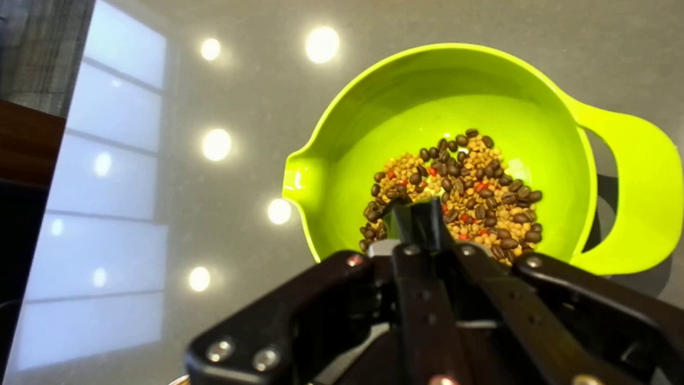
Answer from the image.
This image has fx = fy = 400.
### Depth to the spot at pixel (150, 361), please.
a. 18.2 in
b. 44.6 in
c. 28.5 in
a.

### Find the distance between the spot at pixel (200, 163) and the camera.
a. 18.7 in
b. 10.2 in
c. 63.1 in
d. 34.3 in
a.

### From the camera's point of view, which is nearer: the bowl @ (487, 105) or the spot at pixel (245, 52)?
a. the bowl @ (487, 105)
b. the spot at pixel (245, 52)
a.

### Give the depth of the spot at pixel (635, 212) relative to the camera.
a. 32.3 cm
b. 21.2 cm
b.

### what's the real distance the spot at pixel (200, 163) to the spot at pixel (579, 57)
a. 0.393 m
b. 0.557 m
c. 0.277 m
a.

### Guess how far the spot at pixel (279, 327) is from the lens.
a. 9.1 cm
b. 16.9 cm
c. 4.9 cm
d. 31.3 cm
a.

